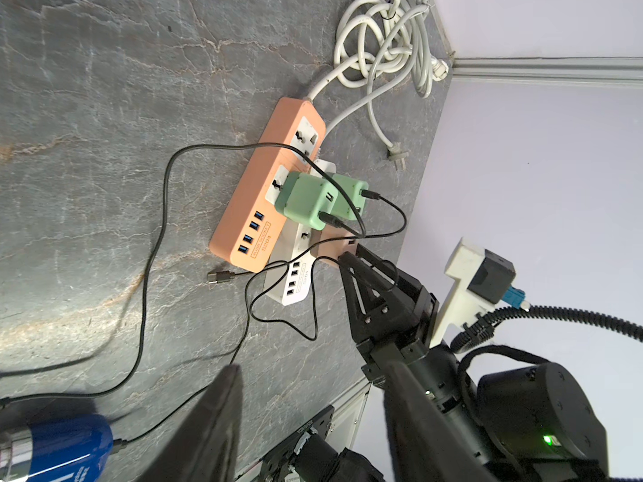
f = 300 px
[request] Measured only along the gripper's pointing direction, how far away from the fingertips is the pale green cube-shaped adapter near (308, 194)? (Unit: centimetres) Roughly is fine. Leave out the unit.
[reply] 18
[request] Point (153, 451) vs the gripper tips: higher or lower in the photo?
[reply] lower
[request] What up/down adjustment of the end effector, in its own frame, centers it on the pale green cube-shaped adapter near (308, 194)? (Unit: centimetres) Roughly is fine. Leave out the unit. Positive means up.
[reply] -2
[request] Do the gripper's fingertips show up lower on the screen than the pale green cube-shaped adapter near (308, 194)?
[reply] yes
